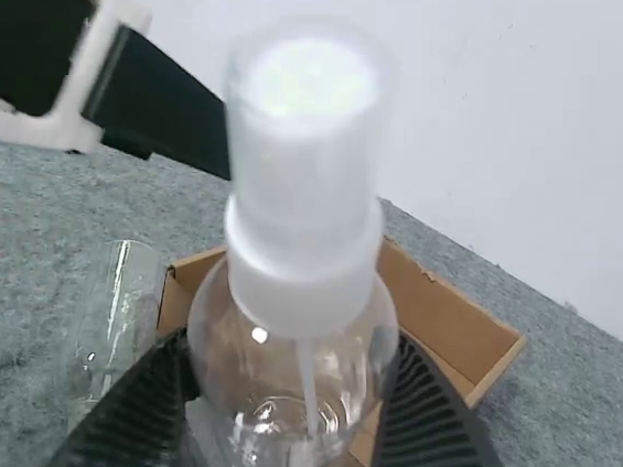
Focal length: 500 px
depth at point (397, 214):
50.7 cm
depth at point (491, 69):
43.6 cm
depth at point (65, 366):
26.0 cm
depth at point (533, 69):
42.0 cm
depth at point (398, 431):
9.6 cm
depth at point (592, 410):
32.7 cm
